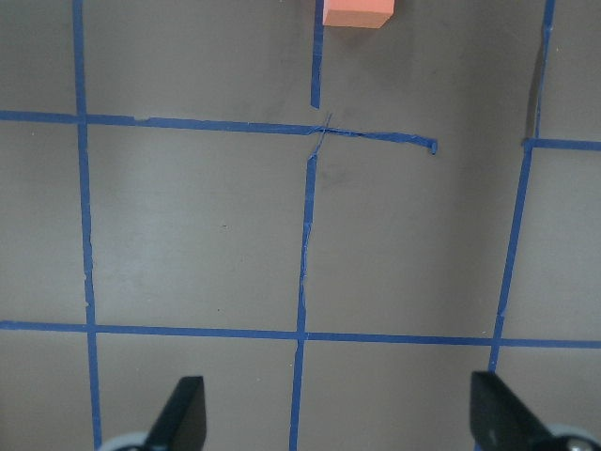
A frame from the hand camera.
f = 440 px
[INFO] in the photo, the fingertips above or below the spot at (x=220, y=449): Above.
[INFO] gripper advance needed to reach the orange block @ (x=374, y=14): 10 in.
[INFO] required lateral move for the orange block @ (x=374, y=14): Right.
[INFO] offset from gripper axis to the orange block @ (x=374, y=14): Right by 2 in / up by 9 in.
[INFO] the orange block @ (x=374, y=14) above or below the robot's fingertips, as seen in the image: Above.
